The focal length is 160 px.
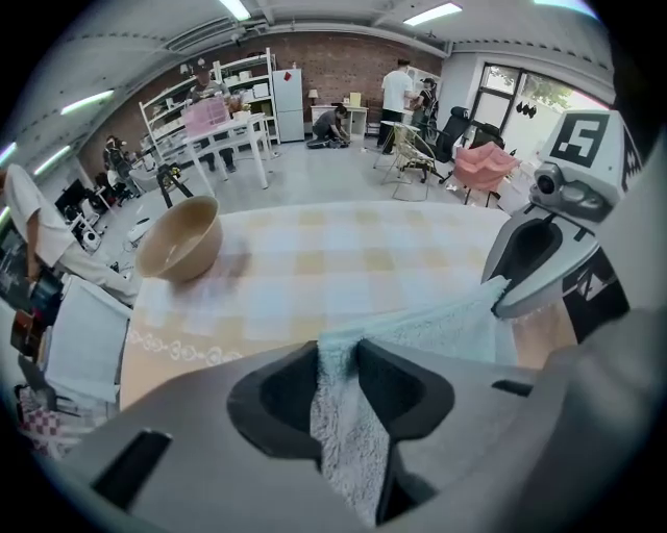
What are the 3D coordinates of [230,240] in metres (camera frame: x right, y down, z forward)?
(-0.132, -0.029, 0.176)

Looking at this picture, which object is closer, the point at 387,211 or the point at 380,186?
the point at 387,211

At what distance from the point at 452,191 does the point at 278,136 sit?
3.46 meters

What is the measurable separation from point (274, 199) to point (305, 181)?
0.49 m

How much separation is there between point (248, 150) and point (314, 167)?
75.32 inches

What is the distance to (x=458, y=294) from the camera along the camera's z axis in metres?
0.14

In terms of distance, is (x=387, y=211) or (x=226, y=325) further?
(x=387, y=211)

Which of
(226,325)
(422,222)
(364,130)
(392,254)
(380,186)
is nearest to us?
(226,325)

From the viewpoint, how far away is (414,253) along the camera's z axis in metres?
0.17

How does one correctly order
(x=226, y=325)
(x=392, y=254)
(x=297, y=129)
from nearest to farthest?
(x=226, y=325), (x=392, y=254), (x=297, y=129)

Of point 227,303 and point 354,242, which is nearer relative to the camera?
point 227,303

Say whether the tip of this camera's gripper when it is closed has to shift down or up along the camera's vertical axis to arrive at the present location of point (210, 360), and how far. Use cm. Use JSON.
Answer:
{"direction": "down", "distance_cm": 3.1}

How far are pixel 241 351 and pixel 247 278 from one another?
0.233ft

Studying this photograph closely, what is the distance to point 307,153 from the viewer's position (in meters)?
2.42

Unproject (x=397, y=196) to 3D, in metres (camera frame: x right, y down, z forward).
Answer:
(0.728, -0.796, 1.686)

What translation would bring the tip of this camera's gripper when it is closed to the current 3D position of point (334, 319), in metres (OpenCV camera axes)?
(-0.009, -0.006, 0.021)

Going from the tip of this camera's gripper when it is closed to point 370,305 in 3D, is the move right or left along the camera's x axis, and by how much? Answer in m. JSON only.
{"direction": "right", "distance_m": 0.024}

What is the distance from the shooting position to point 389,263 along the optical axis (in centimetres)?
16.4

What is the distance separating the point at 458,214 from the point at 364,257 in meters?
0.20

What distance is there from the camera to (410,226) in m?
0.20

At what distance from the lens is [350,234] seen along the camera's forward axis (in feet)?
0.61

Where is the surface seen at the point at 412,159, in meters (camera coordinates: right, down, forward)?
(0.753, -1.026, 1.286)

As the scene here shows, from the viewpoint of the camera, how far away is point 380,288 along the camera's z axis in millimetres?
148

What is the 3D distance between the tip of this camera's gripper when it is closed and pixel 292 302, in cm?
5.8

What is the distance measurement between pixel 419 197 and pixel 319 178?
50.53 inches

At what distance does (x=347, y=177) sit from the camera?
1918 mm

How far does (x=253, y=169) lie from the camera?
6.862ft
